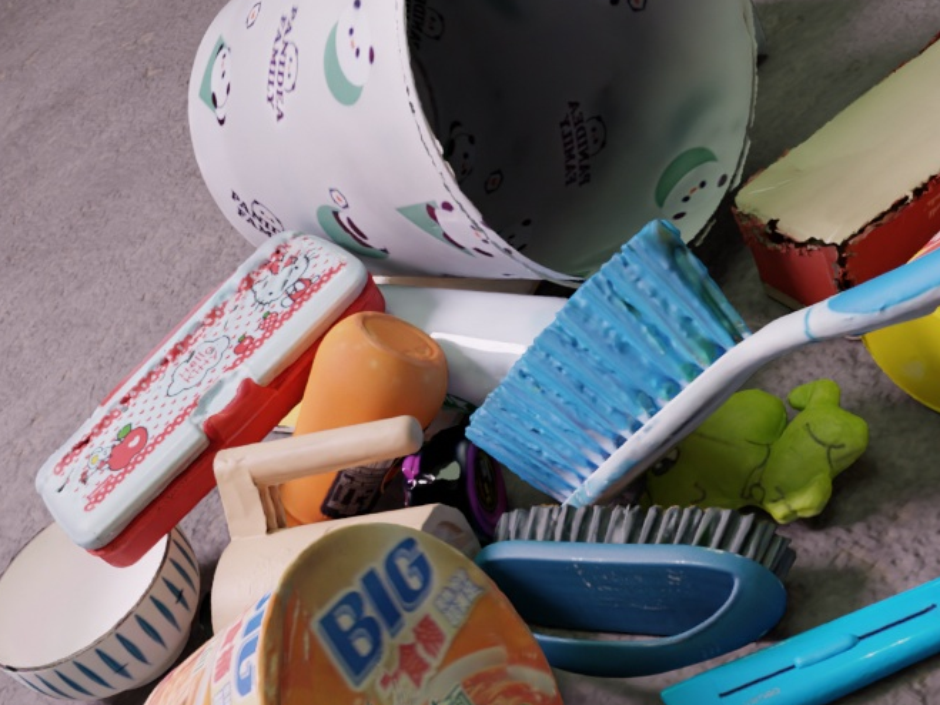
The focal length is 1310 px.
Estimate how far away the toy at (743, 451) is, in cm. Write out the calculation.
Edges: (647, 472), (868, 442)
True size across the line of sight ≈ 10.0 cm
Size in the image = √((868 - 647)² + (472 - 442)²) = 223 px
Depth = focal length × true size / size in the image = 1310 × 10.0 / 223 = 58.7 cm
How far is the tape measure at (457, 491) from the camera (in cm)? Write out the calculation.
Edges: (424, 443), (494, 540)
True size across the line of sight ≈ 5.8 cm
Size in the image = √((494 - 424)² + (540 - 443)²) = 120 px
Depth = focal length × true size / size in the image = 1310 × 5.8 / 120 = 63.3 cm
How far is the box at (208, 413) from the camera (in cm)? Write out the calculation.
Edges: (67, 534), (349, 252)
True size across the line of sight ≈ 20.5 cm
Size in the image = √((349 - 67)² + (534 - 252)²) = 399 px
Depth = focal length × true size / size in the image = 1310 × 20.5 / 399 = 67.3 cm
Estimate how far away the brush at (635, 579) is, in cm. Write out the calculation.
Edges: (477, 561), (793, 561)
True size across the line of sight ≈ 13.3 cm
Size in the image = 793 - 477 = 316 px
Depth = focal length × true size / size in the image = 1310 × 13.3 / 316 = 55.1 cm
